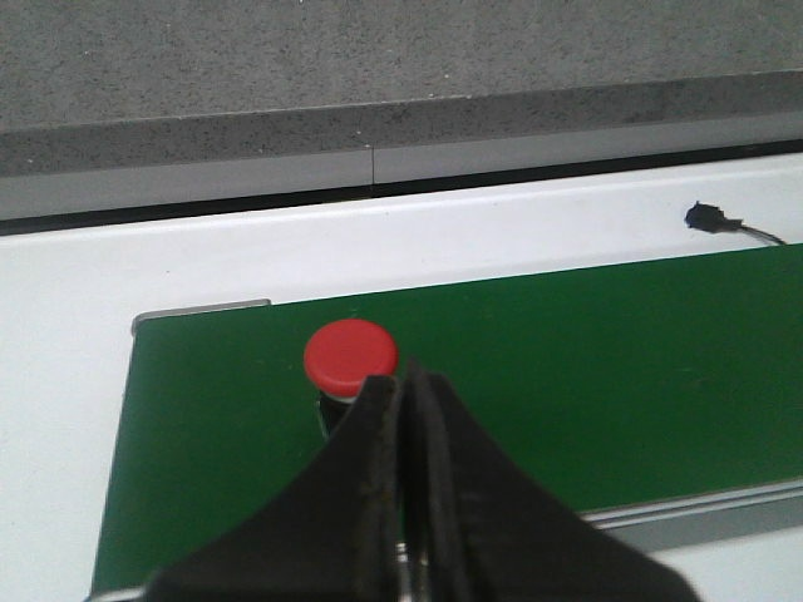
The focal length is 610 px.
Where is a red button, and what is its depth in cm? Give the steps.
Pixel: (349, 350)
Opposite edges: (310, 379), (387, 331)
Size in the image = √((387 − 310)² + (379 − 331)²) = 91 px
Actual size ≈ 3.8 cm
Distance = focal length × actual size ÷ size in the image = 610 × 3.8 ÷ 91 = 25.5 cm
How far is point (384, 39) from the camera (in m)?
0.537
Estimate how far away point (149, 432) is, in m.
0.310
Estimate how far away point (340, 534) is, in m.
0.065
